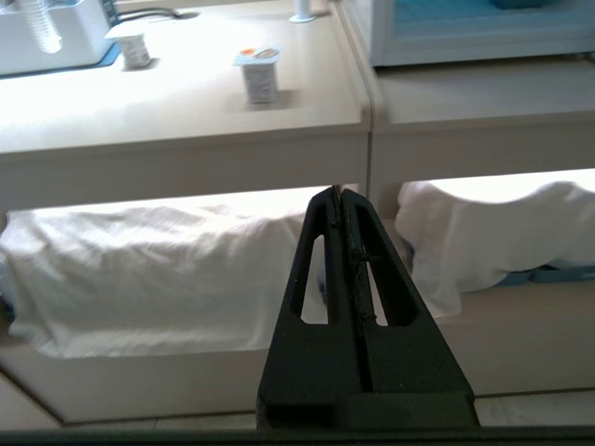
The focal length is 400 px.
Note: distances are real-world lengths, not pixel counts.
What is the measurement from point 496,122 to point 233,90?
0.382m

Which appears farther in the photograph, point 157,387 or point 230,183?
point 157,387

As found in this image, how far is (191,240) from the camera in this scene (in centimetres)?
84.6

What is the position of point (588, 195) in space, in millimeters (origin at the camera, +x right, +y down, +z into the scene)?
(562, -53, 761)

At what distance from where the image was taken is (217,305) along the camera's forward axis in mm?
874

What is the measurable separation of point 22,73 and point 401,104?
0.699 metres

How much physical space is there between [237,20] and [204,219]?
1.512 ft

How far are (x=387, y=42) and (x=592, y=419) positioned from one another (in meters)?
1.139

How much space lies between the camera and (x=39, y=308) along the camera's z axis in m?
0.896

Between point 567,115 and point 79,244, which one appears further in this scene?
point 79,244

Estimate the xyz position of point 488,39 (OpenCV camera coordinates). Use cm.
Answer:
(28.9, -27.7, 60.1)

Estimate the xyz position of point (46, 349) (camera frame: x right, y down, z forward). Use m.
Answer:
(-0.548, 0.276, 0.886)

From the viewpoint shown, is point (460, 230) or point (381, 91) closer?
point (381, 91)

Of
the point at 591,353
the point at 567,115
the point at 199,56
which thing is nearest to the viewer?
the point at 567,115

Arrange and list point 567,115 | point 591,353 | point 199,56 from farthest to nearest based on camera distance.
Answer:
point 591,353
point 199,56
point 567,115

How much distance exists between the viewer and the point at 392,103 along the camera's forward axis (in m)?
0.558

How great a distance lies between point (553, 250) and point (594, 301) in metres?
0.168

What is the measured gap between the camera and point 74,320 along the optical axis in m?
0.907

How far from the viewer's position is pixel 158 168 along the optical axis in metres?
0.562

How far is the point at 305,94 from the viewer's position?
598 millimetres

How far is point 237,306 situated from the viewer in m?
0.869

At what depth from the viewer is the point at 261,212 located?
2.715 feet

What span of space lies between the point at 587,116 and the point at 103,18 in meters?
0.860
